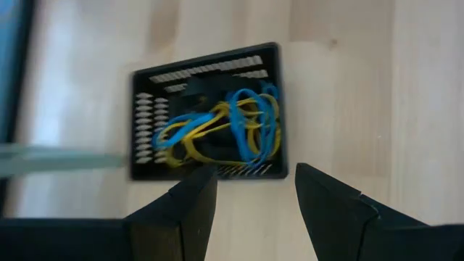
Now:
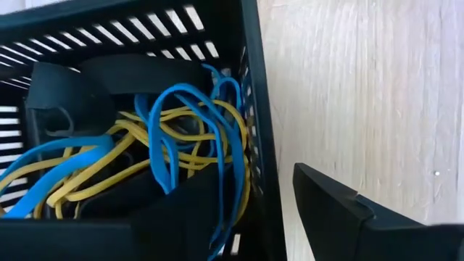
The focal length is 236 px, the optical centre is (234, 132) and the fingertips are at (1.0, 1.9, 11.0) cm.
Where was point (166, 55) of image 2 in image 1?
[242, 75]
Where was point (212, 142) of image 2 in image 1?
[261, 115]
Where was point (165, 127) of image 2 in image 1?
[239, 108]
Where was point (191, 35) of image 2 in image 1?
[255, 67]
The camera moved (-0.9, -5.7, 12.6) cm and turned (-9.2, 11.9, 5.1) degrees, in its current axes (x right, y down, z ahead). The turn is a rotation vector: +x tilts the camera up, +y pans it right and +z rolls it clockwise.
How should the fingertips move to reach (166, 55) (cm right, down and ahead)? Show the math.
Match in image 1: (242, 75)
Lens distortion: small, but the parallax is too slight for a reliable depth
Depth by eye: about 11.0 cm
Right of the camera = (x - centre x) * depth / focal length = (166 - 234) * 11.0 / 236 = -3.2 cm
Down from the camera = (y - centre y) * depth / focal length = (55 - 132) * 11.0 / 236 = -3.6 cm
From the fingertips = (right, down, depth) - fingertips = (-3.2, -3.6, 11.0) - (1.0, 1.9, 11.0) = (-4.2, -5.5, 0.0) cm
Between the fingers? no
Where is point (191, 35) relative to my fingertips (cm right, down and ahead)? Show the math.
Match in image 1: (255, 67)
Lens distortion: small, but the parallax is too slight for a reliable depth
Depth by eye: about 9.7 cm
Right of the camera = (x - centre x) * depth / focal length = (191 - 234) * 9.7 / 236 = -1.8 cm
Down from the camera = (y - centre y) * depth / focal length = (35 - 132) * 9.7 / 236 = -4.0 cm
From the fingertips = (right, down, depth) - fingertips = (-1.8, -4.0, 9.7) - (1.0, 1.9, 11.0) = (-2.8, -5.9, -1.3) cm
Between the fingers? no
